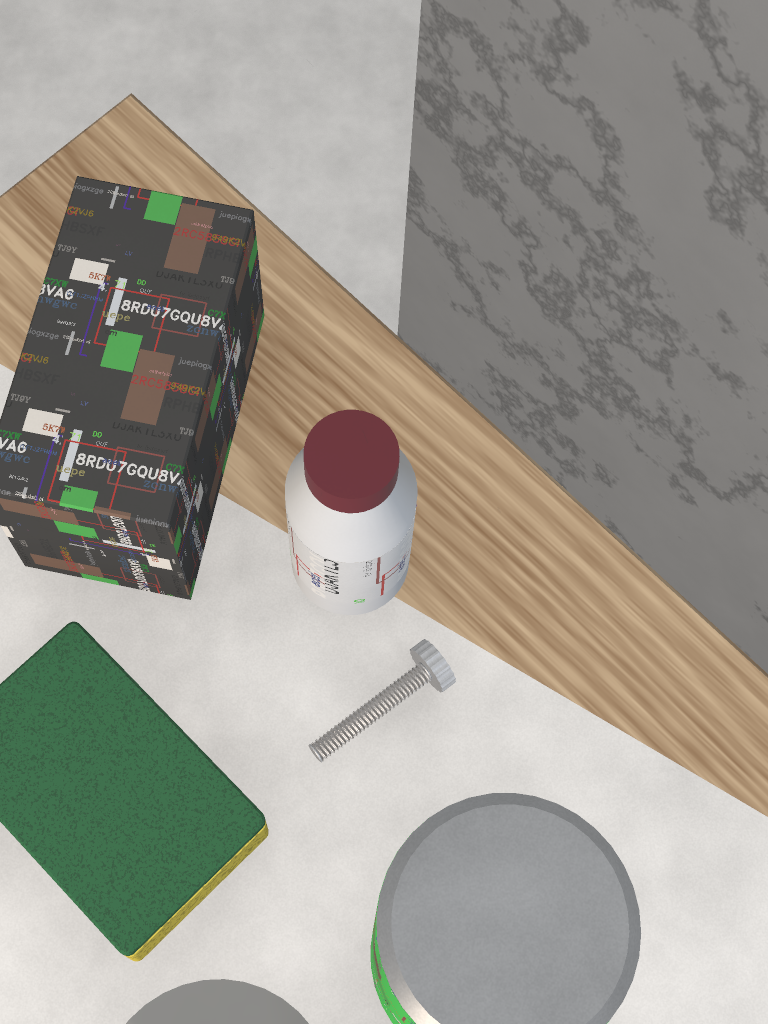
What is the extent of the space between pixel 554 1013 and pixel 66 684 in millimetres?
204

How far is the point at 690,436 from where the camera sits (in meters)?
0.94

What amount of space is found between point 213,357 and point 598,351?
466mm

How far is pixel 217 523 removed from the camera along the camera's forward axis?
59.1 cm

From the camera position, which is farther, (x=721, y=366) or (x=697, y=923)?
(x=721, y=366)

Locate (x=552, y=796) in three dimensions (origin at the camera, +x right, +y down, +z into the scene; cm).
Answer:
(6.0, 10.1, 55.9)

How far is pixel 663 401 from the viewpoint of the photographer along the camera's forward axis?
3.059 feet

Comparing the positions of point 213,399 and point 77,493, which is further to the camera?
point 213,399

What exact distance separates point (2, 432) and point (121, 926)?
165 millimetres

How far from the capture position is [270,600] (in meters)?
0.58

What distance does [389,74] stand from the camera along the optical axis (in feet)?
5.59

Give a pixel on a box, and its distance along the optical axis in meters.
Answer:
[130,387], 0.521 meters

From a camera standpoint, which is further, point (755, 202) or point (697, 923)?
point (755, 202)

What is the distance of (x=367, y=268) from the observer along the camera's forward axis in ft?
5.32

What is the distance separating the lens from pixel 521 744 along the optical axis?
1.855ft

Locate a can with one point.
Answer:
(505,919)

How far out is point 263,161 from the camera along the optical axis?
1.66 m

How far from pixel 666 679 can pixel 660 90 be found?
29.1cm

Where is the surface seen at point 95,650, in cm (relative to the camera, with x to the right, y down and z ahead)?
(-9.9, 4.8, 54.2)
